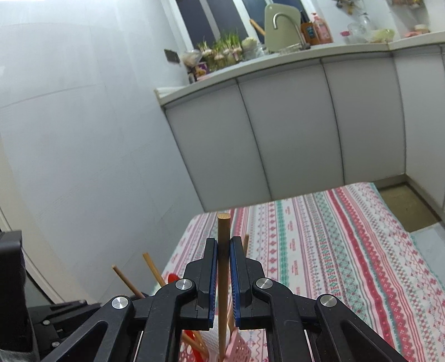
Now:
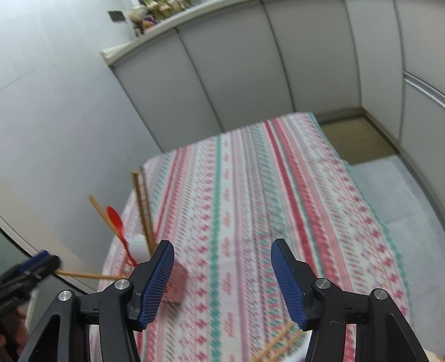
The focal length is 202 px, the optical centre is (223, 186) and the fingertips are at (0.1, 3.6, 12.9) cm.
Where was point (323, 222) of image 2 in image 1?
[399, 298]
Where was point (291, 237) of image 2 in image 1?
[370, 316]
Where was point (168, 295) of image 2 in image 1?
out of view
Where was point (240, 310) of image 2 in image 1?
out of view
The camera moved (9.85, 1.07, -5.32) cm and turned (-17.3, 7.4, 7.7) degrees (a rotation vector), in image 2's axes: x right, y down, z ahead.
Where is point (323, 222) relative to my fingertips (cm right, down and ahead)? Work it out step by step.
In image 1: (399, 298)
Lens distortion: too large to triangulate
Estimated depth ≈ 32.2 cm
Right of the camera ≈ 17.7 cm
Down from the camera ≈ 6.4 cm
Offset = (right, down, depth) - fingertips = (17.7, 6.4, 32.2) - (0.1, 3.6, 12.9) = (17.6, 2.8, 19.3) cm
Between the fingers? no
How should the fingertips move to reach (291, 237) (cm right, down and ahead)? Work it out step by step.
In image 1: (370, 316)
Lens distortion: too large to triangulate
Estimated depth ≈ 32.7 cm
Right of the camera ≈ 11.8 cm
Down from the camera ≈ 8.9 cm
Offset = (right, down, depth) - fingertips = (11.8, 8.9, 32.7) - (0.1, 3.6, 12.9) = (11.7, 5.3, 19.8) cm
Between the fingers? no
